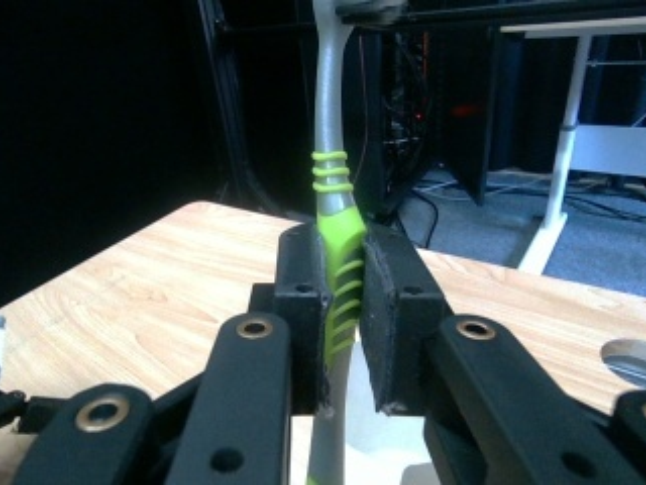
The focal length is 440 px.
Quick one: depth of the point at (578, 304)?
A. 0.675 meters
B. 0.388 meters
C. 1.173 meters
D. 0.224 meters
B. 0.388 meters
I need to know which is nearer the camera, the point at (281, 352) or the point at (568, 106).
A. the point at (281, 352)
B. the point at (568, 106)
A. the point at (281, 352)
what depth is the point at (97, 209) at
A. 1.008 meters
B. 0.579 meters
A. 1.008 meters
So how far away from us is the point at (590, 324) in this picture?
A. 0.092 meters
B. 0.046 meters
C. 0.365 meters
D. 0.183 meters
C. 0.365 meters
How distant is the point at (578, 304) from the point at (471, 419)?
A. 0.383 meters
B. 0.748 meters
A. 0.383 meters
